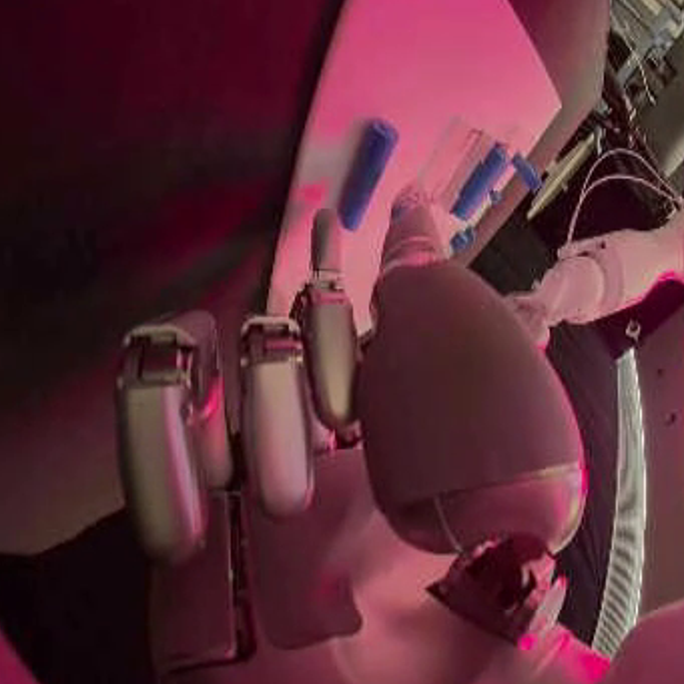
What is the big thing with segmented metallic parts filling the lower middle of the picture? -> A robot hand
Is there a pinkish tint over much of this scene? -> Yes, much of the scene looks pink.
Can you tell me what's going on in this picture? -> A robot hand with metallic fingers is held near a pale surface with several blue objects on it, all under a strong pink tint.
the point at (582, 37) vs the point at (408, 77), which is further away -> the point at (582, 37)
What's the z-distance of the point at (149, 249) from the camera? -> 9.0 centimeters
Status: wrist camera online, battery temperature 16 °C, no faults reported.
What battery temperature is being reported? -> 16 °C
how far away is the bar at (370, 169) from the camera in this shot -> 10.9 centimeters
